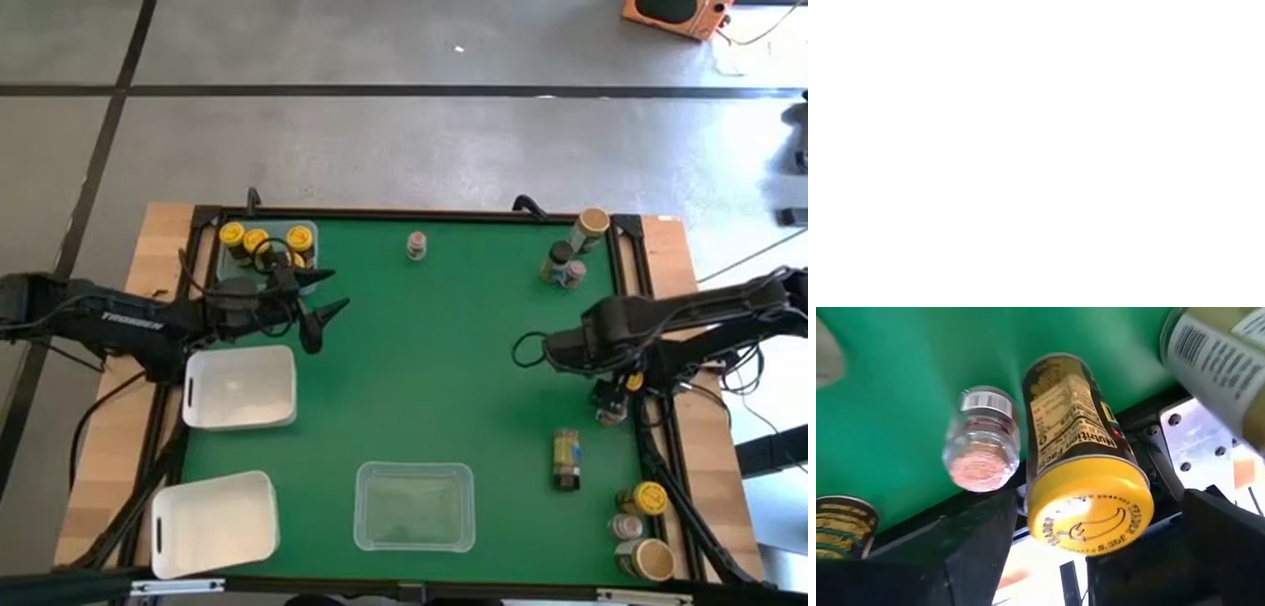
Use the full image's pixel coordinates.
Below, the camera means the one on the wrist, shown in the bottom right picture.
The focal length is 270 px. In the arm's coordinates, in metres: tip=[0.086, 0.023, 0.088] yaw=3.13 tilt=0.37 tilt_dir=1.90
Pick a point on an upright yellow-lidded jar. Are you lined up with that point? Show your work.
Upright yellow-lidded jar: pixel (1088, 498)
Where the gripper would land: (1100, 502)
Offset right in the image ≈ -0.007 m
Offset up in the image ≈ 0.016 m
Image right, in the arm's axes = (cos(yaw), sin(yaw)) = (cos(3.13), sin(3.13)) = (-1.000, 0.012)
Image up, in the arm's axes = (-sin(yaw), cos(yaw)) = (-0.012, -1.000)
Move = offset right * image right + offset up * image up = -0.007 * (-1.000, 0.012) + 0.016 * (-0.012, -1.000) = (0.007, -0.016) m
New position = tip + move = (0.086, 0.023) + (0.007, -0.016) = (0.093, 0.007) m
Distance to move = sqrt(0.007^2 + (-0.016)^2) = 0.017 m
Lined up (within 0.02 m)? 0.017 < 0.02, so yes
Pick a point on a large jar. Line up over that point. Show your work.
Large jar: pixel (1258, 373)
Where the gripper would land: (1100, 502)
Offset right in the image ≈ 0.060 m
Offset up in the image ≈ 0.044 m
Image right, in the arm's axes = (cos(yaw), sin(yaw)) = (cos(3.13), sin(3.13)) = (-1.000, 0.012)
Image up, in the arm's axes = (-sin(yaw), cos(yaw)) = (-0.012, -1.000)
Move = offset right * image right + offset up * image up = 0.060 * (-1.000, 0.012) + 0.044 * (-0.012, -1.000) = (-0.061, -0.043) m
New position = tip + move = (0.086, 0.023) + (-0.061, -0.043) = (0.025, -0.020) m
Distance to move = sqrt((-0.061)^2 + (-0.043)^2) = 0.075 m
Lined up before moving (within 0.02 m)? 0.075 >= 0.02, so no
